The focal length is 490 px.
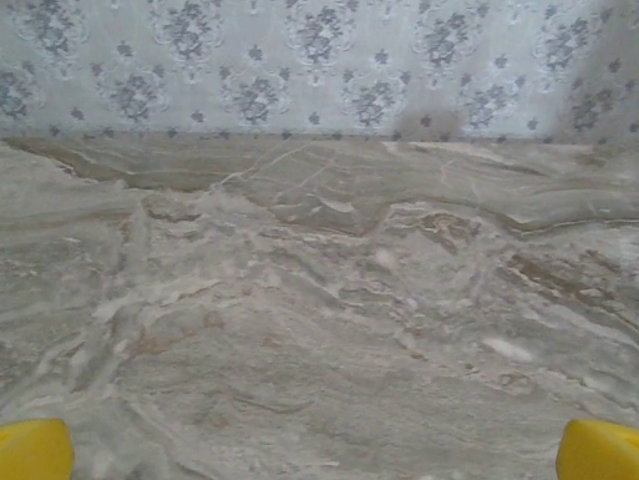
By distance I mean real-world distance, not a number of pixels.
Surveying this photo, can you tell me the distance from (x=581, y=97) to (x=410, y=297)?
31.5 cm

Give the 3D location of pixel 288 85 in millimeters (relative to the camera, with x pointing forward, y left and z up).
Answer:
(475, 30, 148)

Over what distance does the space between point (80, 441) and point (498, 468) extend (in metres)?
0.236

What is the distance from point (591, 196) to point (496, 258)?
146mm

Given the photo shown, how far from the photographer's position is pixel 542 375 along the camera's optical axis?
318 mm

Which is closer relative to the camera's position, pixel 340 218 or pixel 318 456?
pixel 318 456

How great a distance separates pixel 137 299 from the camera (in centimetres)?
33.7

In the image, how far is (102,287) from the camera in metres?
0.342

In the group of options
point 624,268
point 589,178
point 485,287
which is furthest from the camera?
point 589,178

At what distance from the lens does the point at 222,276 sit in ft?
1.178

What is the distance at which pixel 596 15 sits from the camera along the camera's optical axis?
456mm

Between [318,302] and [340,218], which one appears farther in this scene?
[340,218]

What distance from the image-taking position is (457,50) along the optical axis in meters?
0.466

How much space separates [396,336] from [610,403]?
14.0cm

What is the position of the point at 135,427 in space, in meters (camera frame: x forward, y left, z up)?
(0.271, 0.105, -0.107)

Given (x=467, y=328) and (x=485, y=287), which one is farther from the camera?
(x=485, y=287)

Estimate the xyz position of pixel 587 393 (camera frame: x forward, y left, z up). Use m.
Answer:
(0.311, -0.172, -0.098)

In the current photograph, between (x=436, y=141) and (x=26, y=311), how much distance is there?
1.358 feet

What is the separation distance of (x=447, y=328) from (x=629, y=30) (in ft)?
1.146

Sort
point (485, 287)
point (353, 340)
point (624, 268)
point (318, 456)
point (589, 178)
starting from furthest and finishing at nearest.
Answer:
point (589, 178) → point (624, 268) → point (485, 287) → point (353, 340) → point (318, 456)

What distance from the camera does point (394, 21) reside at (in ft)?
1.455

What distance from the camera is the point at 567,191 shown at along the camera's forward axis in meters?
0.469

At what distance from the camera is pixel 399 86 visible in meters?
0.485
